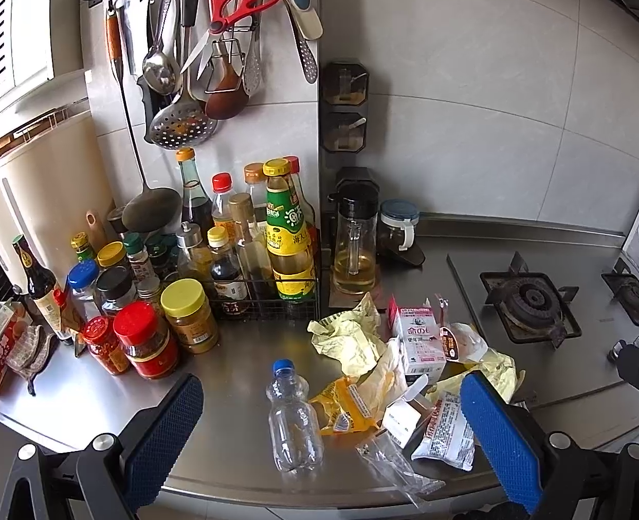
**Which sits in front relative to the camera, the point at (496, 97) or the blue cap near (284, 366)? Tell me briefly.**
The blue cap near (284, 366) is nearer the lens.

**Which sits in front relative to the camera, the silver printed pouch near (443, 430) or the pink-and-white carton near (418, 338)? Tell me briefly.**
The silver printed pouch is nearer the lens.

**Which sits in front relative to the camera, the orange packet near (344, 408) or the steel counter near (240, 345)? Tell me briefly.**
The orange packet is nearer the lens.

**Which sits in front relative to the camera, the point at (574, 314) or the point at (576, 149)? Tell me briefly.**
The point at (574, 314) is nearer the lens.

**Which sits in front relative to the camera, the point at (202, 488) or the point at (81, 176)? Tell me briefly.**
The point at (202, 488) is nearer the lens.

**Quick one: depth of the point at (585, 277)? Tell me briefly.**
60.4cm or so.

**Let me know the depth of the point at (159, 183). Tell me briefly.**
Looks like 54.3cm.

**Next, the distance between the steel counter near (240, 345) and the pink-and-white carton near (418, 338). Tell me briefly.**
roughly 28.4cm

